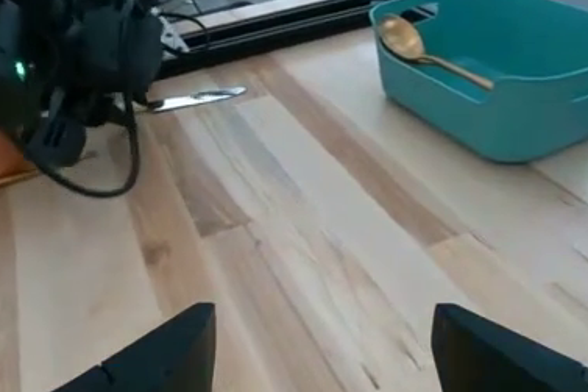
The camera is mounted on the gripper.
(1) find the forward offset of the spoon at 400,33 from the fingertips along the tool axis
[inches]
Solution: Looks like 16.2 inches.
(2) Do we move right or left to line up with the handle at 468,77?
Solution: I'd say right.
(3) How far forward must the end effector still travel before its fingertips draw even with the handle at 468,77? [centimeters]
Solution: About 38.2 centimeters, forward only.
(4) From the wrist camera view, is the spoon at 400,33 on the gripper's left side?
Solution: no
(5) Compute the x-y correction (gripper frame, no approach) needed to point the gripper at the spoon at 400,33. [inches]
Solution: The gripper should go 3.9 inches right and 2.6 inches up.
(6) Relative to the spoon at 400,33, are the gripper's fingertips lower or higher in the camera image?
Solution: The gripper's fingertips are lower in the camera image.
